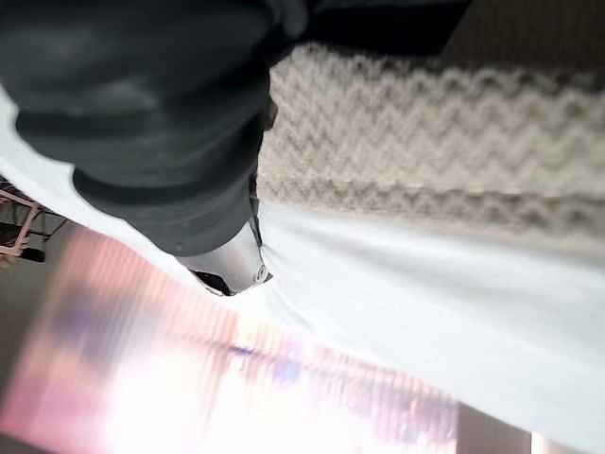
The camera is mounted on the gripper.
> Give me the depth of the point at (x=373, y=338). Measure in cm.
It's about 12.7 cm away.
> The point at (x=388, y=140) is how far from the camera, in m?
About 0.064 m.
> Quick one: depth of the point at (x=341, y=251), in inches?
3.6 in, roughly.
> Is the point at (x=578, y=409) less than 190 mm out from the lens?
Yep
